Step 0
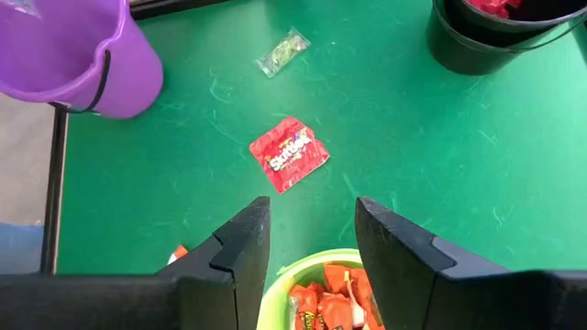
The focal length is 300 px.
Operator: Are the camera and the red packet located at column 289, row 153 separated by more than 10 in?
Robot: yes
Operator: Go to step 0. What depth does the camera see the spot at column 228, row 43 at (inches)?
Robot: 17.2 in
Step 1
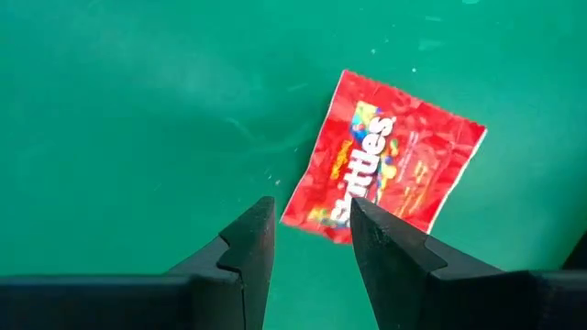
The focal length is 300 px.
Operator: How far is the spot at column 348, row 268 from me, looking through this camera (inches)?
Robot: 6.6 in
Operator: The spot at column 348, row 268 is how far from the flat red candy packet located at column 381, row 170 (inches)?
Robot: 2.4 in
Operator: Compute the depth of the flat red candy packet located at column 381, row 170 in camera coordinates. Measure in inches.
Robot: 5.8 in
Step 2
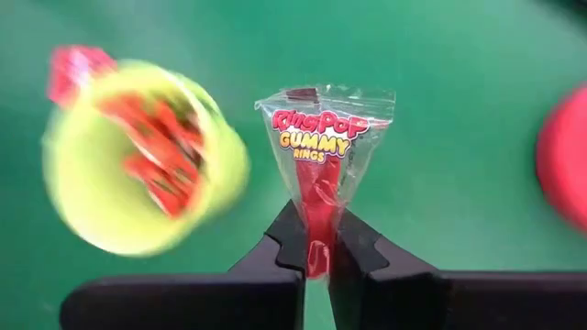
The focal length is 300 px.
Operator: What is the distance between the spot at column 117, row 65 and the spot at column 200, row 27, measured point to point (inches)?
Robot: 4.7 in
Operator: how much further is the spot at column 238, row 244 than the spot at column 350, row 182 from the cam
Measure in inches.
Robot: 9.5 in
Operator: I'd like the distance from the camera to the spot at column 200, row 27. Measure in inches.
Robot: 13.8 in
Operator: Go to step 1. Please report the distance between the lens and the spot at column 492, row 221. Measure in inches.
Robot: 6.3 in
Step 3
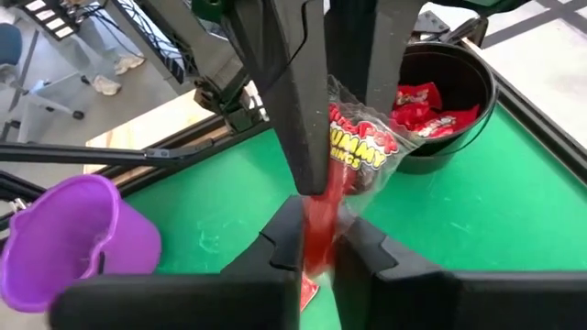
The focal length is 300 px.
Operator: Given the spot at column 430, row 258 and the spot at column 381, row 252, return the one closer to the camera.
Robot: the spot at column 381, row 252
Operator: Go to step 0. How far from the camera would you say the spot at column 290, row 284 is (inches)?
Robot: 10.4 in
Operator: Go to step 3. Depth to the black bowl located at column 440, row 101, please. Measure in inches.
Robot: 15.8 in
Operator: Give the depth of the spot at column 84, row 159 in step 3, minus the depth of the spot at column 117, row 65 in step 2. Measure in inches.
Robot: 2.7 in
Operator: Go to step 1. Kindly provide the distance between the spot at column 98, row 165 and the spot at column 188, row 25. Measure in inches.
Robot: 3.3 in
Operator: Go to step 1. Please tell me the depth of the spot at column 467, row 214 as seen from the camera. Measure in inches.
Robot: 6.3 in
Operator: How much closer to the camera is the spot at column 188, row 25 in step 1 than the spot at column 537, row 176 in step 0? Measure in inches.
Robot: 8.0 in
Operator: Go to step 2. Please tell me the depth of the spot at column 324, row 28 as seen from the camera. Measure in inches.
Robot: 12.5 in
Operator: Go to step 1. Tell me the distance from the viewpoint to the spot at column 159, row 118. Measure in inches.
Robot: 5.7 in
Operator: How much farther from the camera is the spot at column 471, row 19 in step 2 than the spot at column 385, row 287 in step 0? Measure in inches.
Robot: 8.0 in
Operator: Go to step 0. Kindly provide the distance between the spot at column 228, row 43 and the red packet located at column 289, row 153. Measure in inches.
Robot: 7.7 in
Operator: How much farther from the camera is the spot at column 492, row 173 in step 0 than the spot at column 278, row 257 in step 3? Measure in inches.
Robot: 11.0 in
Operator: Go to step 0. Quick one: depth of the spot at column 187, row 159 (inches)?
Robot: 15.8 in
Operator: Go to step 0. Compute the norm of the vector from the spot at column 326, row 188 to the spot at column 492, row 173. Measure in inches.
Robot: 7.6 in
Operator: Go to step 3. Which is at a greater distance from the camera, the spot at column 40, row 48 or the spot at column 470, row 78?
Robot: the spot at column 40, row 48
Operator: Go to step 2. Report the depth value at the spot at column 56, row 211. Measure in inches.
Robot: 15.2 in
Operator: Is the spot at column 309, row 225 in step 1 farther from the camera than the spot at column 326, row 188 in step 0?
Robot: no
